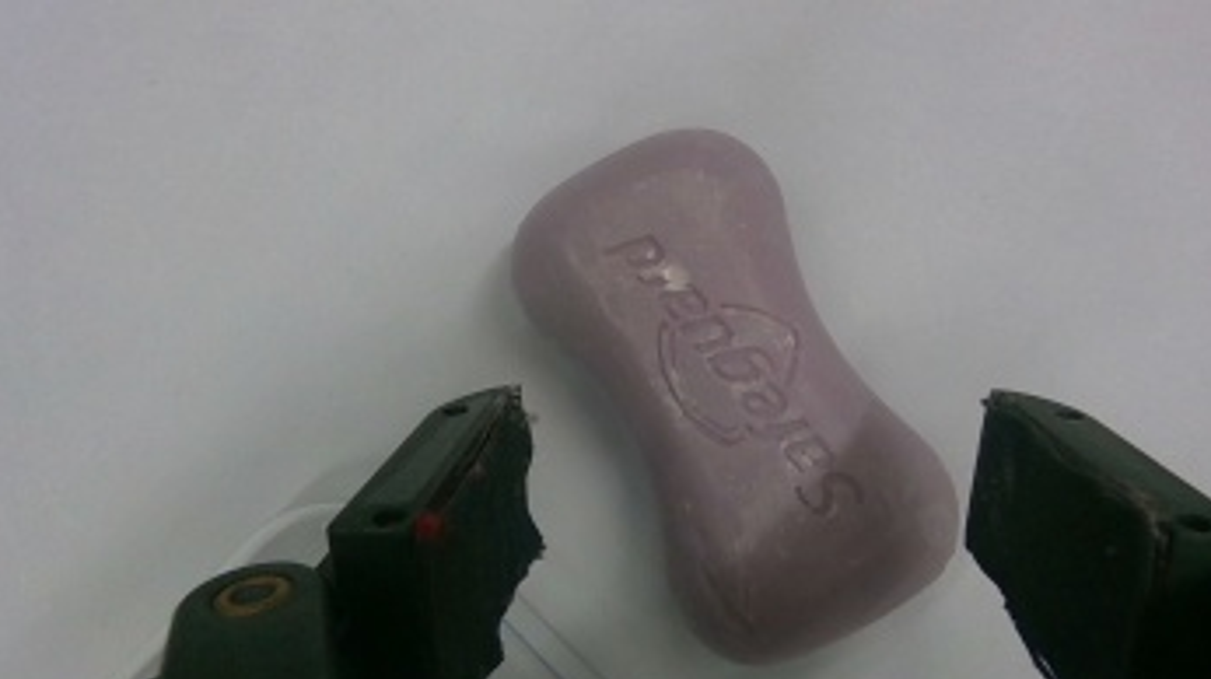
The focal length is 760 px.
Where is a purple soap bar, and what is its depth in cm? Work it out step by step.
Location: (799, 481)
Edges: (613, 159), (860, 626)
Size in pixels = √((860 - 613)² + (626 - 159)²) = 528 px
Actual size ≈ 8.9 cm
Distance = focal length × actual size / size in pixels = 760 × 8.9 / 528 = 12.8 cm
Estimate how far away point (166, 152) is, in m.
0.17
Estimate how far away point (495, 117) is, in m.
0.17
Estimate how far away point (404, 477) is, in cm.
7.9
